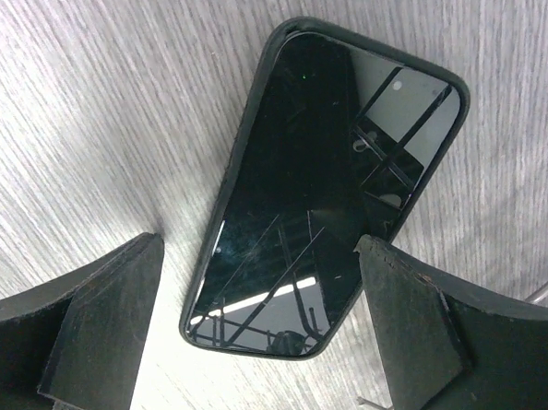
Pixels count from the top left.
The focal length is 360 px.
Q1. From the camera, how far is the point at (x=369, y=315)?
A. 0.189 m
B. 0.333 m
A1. A

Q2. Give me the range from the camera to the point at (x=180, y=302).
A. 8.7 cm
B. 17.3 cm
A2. B

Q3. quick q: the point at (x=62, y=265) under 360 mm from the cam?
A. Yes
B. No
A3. A

